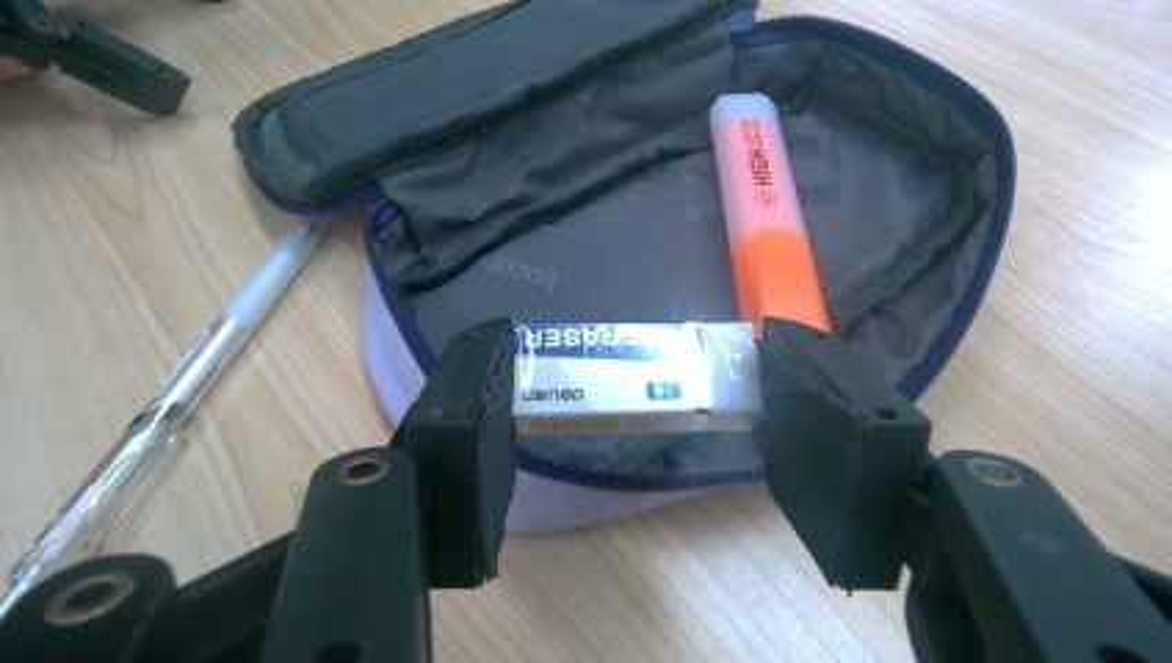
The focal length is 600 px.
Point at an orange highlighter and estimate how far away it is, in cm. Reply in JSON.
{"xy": [767, 208], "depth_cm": 19.8}
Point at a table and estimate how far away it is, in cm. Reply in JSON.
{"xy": [1107, 343], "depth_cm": 19.8}
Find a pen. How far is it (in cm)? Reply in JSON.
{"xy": [181, 401], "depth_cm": 17.9}
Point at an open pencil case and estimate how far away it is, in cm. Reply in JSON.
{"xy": [883, 208], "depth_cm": 21.5}
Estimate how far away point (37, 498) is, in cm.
17.2
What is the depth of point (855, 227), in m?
0.21
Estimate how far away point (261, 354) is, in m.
0.20
